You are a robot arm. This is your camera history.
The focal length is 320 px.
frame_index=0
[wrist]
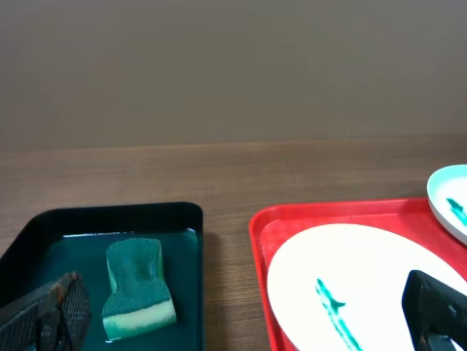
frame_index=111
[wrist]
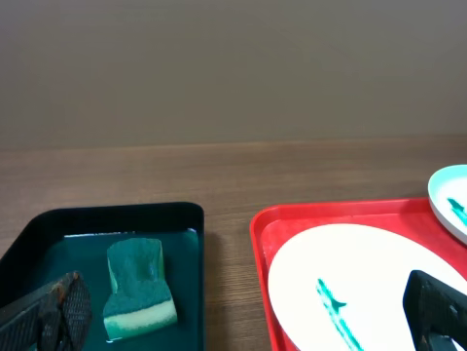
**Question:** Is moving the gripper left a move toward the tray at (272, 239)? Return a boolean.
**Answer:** False

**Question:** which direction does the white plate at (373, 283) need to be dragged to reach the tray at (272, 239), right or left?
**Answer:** left

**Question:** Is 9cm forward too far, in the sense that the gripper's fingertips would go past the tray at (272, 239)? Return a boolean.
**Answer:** False

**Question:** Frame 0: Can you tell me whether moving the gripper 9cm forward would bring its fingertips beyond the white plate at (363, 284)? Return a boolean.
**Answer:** False

